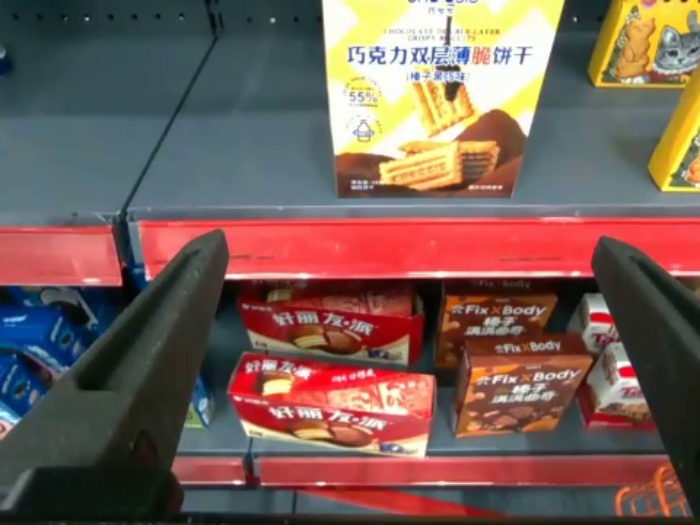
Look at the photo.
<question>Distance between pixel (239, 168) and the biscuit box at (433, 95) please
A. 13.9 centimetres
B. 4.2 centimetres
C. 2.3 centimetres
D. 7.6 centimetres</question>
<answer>A. 13.9 centimetres</answer>
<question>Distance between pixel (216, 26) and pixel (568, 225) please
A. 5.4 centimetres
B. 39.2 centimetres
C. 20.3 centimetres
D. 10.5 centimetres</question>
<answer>B. 39.2 centimetres</answer>
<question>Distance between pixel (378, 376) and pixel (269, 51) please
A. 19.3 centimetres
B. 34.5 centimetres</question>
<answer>B. 34.5 centimetres</answer>
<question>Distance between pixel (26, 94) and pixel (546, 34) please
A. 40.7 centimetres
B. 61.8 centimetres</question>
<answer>A. 40.7 centimetres</answer>
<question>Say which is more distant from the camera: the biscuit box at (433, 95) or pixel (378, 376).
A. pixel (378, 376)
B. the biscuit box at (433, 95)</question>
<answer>A. pixel (378, 376)</answer>
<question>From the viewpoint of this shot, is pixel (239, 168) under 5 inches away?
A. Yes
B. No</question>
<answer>B. No</answer>
